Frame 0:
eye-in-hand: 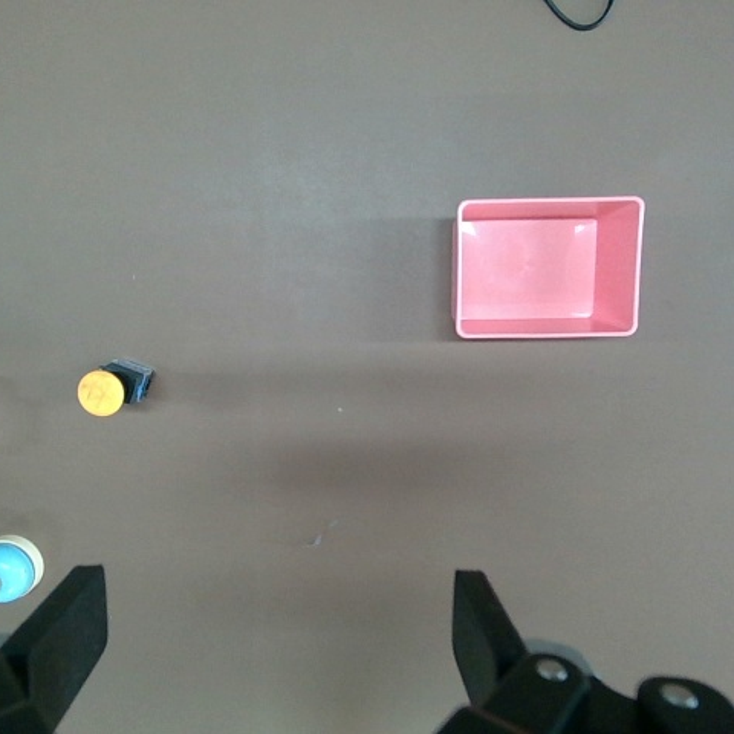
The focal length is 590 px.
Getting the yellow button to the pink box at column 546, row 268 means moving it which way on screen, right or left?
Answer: right
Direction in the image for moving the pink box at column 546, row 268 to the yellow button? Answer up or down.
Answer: down
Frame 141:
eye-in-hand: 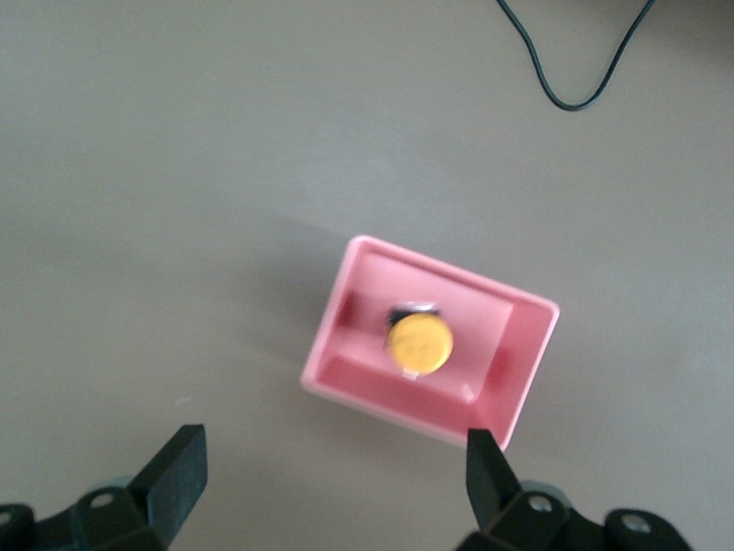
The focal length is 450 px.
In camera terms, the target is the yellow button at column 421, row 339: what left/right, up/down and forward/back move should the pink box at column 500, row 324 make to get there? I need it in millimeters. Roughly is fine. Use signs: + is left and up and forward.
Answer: +75, -1, -82
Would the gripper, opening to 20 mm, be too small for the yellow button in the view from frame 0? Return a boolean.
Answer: True
